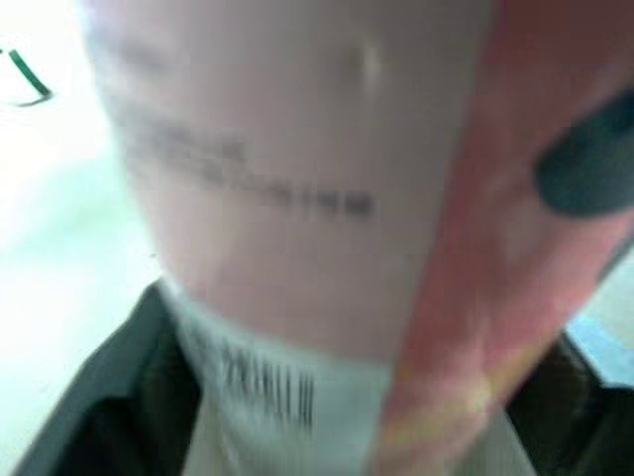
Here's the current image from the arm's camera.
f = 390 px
| the spot at (262, 442) distance from viewpoint | 2.4 in |
| the spot at (183, 91) camera distance | 1.7 in |
| the spot at (563, 459)/the spot at (222, 59) closer to camera | the spot at (222, 59) |
